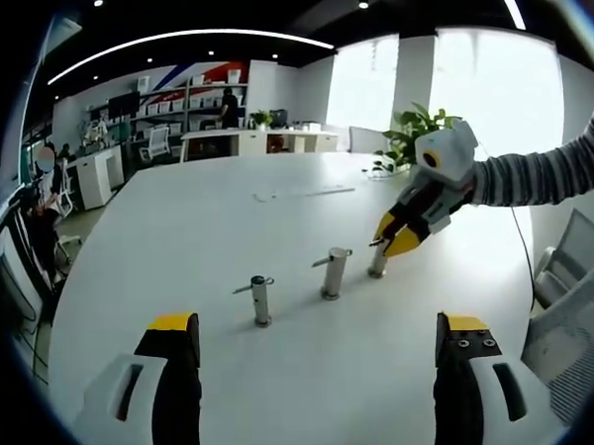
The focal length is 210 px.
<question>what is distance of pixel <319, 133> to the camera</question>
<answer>Roughly 312.1 centimetres.</answer>
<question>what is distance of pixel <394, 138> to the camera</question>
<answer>Roughly 72.9 centimetres.</answer>
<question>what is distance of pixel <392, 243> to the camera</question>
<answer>Roughly 24.4 centimetres.</answer>
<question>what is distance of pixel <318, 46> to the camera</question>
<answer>Roughly 362.2 centimetres.</answer>
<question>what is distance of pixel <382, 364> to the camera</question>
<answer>Roughly 15.8 centimetres.</answer>
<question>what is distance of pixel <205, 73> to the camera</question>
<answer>Roughly 392.7 centimetres.</answer>
